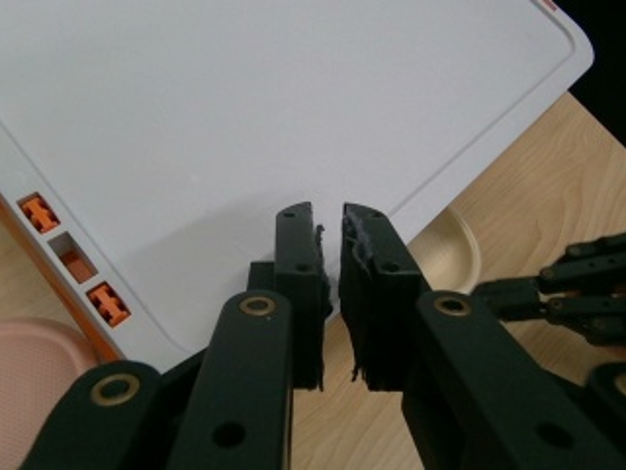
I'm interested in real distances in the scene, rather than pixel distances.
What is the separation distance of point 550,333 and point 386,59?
29.5 cm

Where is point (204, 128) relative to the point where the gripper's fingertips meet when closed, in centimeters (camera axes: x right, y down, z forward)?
(-3.4, -3.7, 0.7)

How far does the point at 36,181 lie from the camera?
9.6 centimetres

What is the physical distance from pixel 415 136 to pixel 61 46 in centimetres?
11.2

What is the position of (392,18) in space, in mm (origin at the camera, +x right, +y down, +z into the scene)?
(31, -85, 168)

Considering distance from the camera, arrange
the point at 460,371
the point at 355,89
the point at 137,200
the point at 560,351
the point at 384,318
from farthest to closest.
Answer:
1. the point at 560,351
2. the point at 355,89
3. the point at 137,200
4. the point at 384,318
5. the point at 460,371

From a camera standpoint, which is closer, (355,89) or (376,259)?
(376,259)

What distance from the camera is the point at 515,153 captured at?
0.439 metres

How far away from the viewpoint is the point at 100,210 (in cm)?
9.9

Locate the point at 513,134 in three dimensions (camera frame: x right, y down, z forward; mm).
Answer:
(74, -37, 162)

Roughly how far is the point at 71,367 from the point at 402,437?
20.3cm

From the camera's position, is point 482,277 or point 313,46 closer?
point 313,46

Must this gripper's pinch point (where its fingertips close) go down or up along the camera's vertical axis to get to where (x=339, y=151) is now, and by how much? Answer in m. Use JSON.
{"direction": "up", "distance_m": 0.032}

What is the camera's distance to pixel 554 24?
20.8 cm

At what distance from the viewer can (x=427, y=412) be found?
76mm

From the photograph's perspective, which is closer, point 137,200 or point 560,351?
point 137,200

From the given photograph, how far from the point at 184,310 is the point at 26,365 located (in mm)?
162

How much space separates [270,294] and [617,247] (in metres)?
0.268

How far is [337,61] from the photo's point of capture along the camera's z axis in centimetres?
14.8

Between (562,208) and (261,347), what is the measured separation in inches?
17.45

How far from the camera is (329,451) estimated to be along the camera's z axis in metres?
0.257

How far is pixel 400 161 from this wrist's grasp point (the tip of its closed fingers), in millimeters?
47

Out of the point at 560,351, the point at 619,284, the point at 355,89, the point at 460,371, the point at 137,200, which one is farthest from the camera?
the point at 560,351

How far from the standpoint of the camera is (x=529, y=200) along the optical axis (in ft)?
1.364

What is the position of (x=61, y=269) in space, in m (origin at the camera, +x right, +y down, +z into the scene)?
(-0.056, 0.008, 0.089)

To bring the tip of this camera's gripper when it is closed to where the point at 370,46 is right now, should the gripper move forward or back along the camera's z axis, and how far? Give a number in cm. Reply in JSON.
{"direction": "forward", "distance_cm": 4.4}

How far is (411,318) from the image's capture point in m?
0.079
